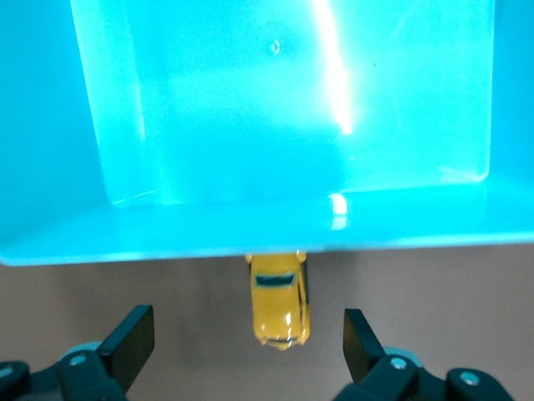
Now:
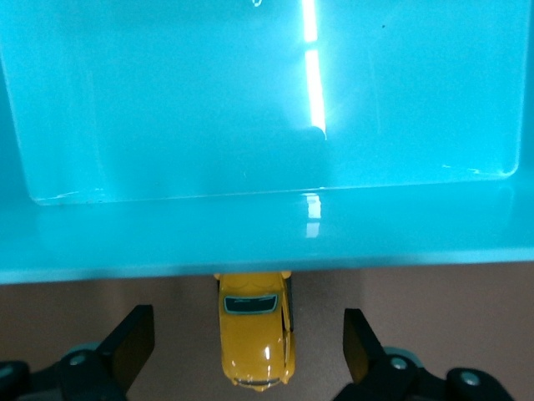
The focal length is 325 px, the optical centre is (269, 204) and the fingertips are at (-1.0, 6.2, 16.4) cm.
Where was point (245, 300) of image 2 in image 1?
[270, 278]
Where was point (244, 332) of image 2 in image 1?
[270, 303]
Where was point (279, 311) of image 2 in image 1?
[296, 286]
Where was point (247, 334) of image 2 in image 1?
[272, 304]
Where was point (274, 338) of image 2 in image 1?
[293, 307]
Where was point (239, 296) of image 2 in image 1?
[266, 274]
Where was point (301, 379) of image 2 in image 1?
[316, 343]
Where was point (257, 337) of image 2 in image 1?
[280, 307]
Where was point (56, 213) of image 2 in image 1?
[131, 214]
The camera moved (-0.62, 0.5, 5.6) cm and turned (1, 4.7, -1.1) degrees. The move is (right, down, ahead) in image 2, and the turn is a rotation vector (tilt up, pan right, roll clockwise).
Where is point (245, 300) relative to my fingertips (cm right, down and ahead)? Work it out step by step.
In image 1: (270, 278)
Lens distortion: small
Without the rotation = (270, 278) rotated by (-1, -4.7, 1.1) degrees = (242, 284)
Shift in y = 284 - 300 = -16 px
Pixels from centre = 284 - 204 = 80 px
Depth = (focal length × move down - pixels from centre × move ahead) / shift = (325 × 0.5 - 80 × 5.6) / (-16) = (162.5 - 448) / (-16) = -285.5 / (-16) = 17.8 cm
Right of the camera = (x - centre x) × depth / focal length = (245 - 269) × 17.8 / 325 = -1.3 cm
Down from the camera = (y - centre y) × depth / focal length = (300 - 204) × 17.8 / 325 = 5.3 cm
Offset = (right, down, depth) - fingertips = (-1.3, 5.3, 17.8) - (-1.0, 6.2, 16.4) = (-0.3, -0.9, 1.4) cm
Is that point where the fingertips would close? no
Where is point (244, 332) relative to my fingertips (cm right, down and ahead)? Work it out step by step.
In image 1: (270, 303)
Lens distortion: small
Without the rotation = (270, 303) rotated by (-1, -4.7, 1.1) degrees = (241, 309)
Shift in y = 309 - 332 = -23 px
Pixels from centre = 309 - 204 = 105 px
Depth = (focal length × move down - pixels from centre × move ahead) / shift = (325 × 0.5 - 105 × 5.6) / (-23) = (162.5 - 588) / (-23) = -425.5 / (-23) = 18.5 cm
Right of the camera = (x - centre x) × depth / focal length = (244 - 269) × 18.5 / 325 = -1.4 cm
Down from the camera = (y - centre y) × depth / focal length = (332 - 204) × 18.5 / 325 = 7.3 cm
Offset = (right, down, depth) - fingertips = (-1.4, 7.3, 18.5) - (-1.0, 6.2, 16.4) = (-0.4, 1.1, 2.1) cm
Is that point where the fingertips would close? no
